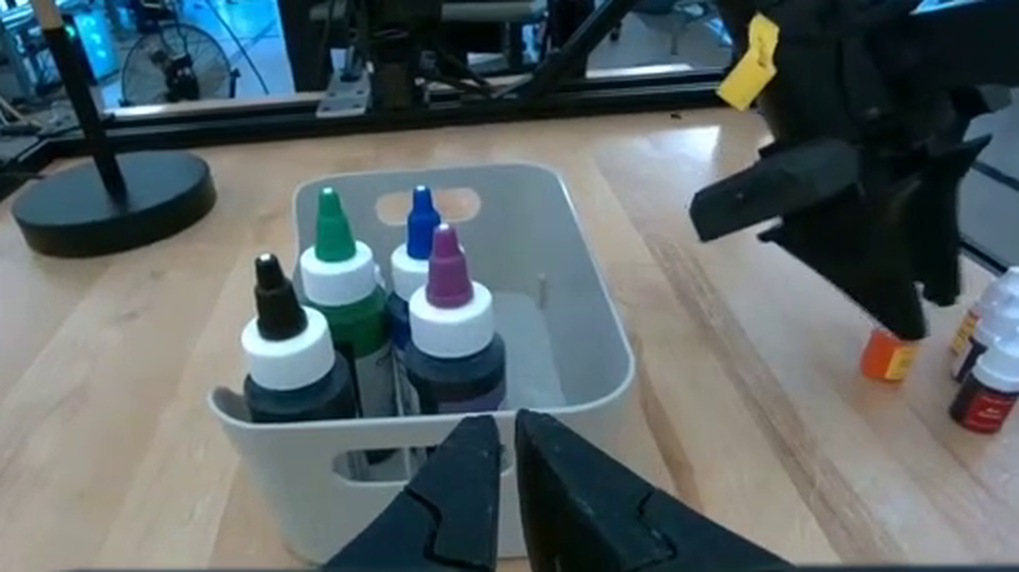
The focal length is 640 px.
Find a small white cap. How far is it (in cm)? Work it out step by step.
Position in the image: (288, 362)
Opposite edges: (247, 360), (332, 341)
Apparent size = √((332 - 247)² + (360 - 341)²) = 87 px
Physical size ≈ 2.7 cm
Distance from the camera = focal length · physical size / apparent size = 640 · 2.7 / 87 = 19.9 cm
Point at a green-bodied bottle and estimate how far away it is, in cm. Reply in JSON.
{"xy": [345, 293], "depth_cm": 24.0}
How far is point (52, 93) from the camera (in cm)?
399.9
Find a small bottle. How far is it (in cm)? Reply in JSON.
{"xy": [1000, 376], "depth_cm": 26.6}
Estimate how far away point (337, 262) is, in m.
0.240
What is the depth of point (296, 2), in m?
1.041
